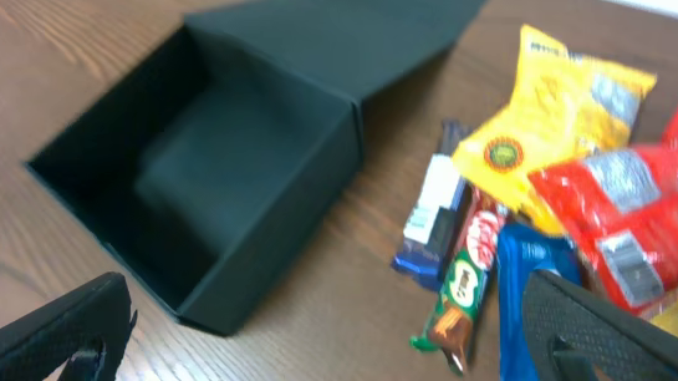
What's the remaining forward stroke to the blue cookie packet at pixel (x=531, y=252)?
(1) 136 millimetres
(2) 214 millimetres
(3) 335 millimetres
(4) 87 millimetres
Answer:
1
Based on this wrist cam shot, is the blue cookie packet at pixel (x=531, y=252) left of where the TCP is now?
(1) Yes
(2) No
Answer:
2
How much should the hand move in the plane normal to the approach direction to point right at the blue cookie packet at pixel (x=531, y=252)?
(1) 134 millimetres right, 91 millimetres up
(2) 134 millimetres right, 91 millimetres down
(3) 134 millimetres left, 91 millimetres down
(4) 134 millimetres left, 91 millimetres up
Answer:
2
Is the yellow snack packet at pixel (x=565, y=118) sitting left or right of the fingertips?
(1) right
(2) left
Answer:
1
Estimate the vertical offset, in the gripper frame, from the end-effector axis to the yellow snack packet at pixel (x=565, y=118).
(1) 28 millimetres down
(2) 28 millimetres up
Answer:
1
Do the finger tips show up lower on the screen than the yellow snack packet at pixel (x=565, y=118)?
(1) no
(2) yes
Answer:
2
